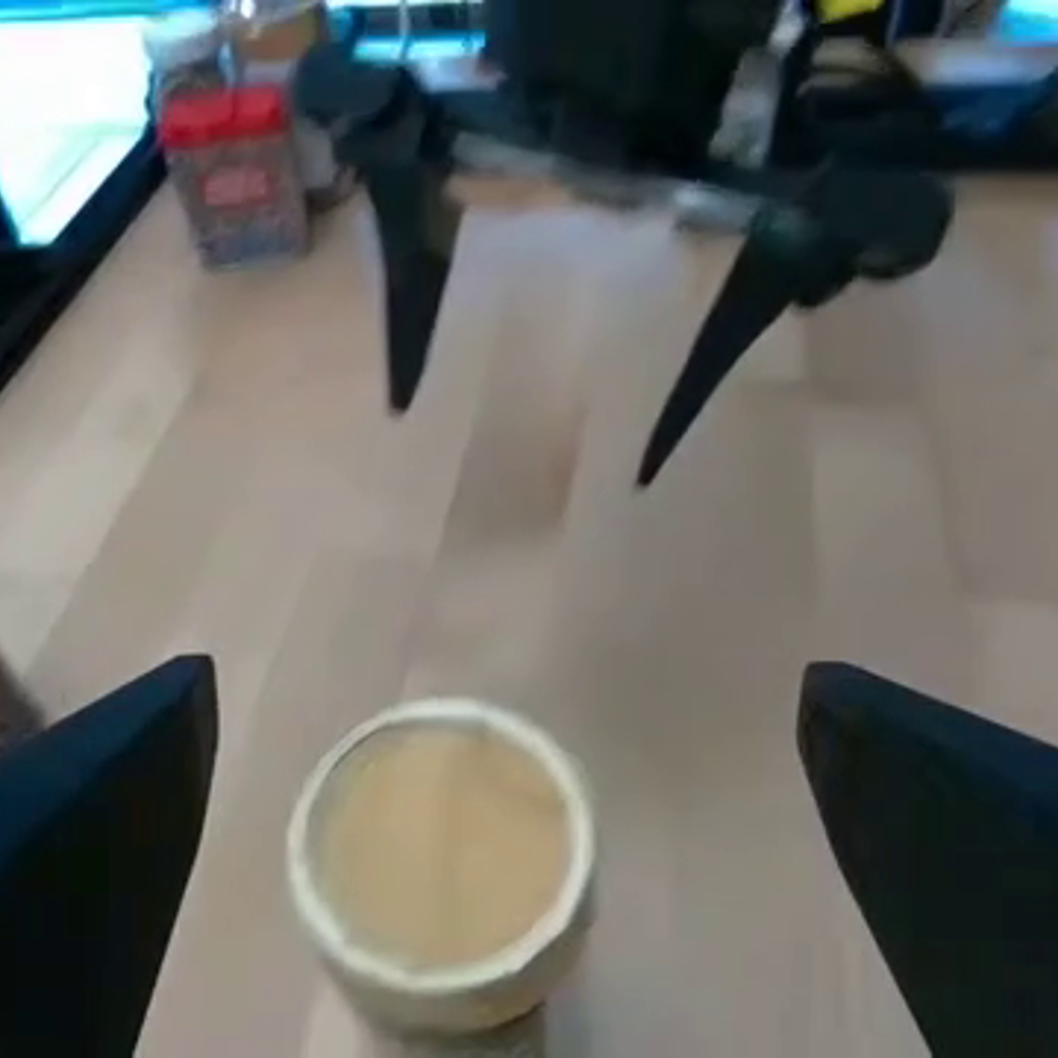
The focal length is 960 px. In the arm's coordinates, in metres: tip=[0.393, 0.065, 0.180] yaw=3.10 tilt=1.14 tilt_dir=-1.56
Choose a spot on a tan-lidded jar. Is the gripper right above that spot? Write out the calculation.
Tan-lidded jar: at (442, 853)
Going straight down, the gripper lands at: (513, 964)
Gap right in the image ≈ -0.011 m
Gap up in the image ≈ 0.021 m
Image right, in the arm's axes = (cos(yaw), sin(yaw)) = (cos(3.10), sin(3.10)) = (-0.999, 0.042)
Image up, in the arm's axes = (-sin(yaw), cos(yaw)) = (-0.042, -0.999)
Move = gap right × image right + gap up × image up = -0.011 × (-0.999, 0.042) + 0.021 × (-0.042, -0.999) = (0.010, -0.021) m
Goal = tip + move = (0.393, 0.065) + (0.010, -0.021) = (0.403, 0.044) m
Length of the move = √(0.010² + (-0.021)²) = 0.023 m
Lined up (within 0.02 m)? 0.023 ≥ 0.02, so no
